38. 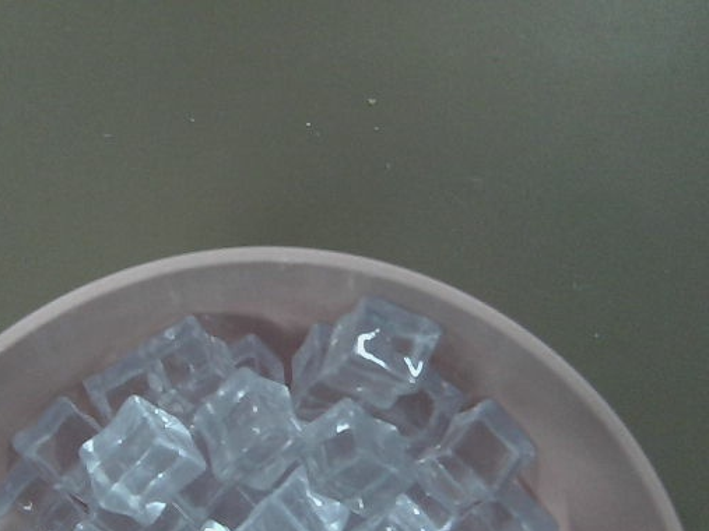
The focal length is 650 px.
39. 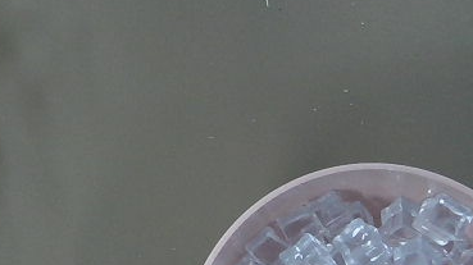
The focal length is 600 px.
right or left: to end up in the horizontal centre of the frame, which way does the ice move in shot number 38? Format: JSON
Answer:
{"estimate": "right"}
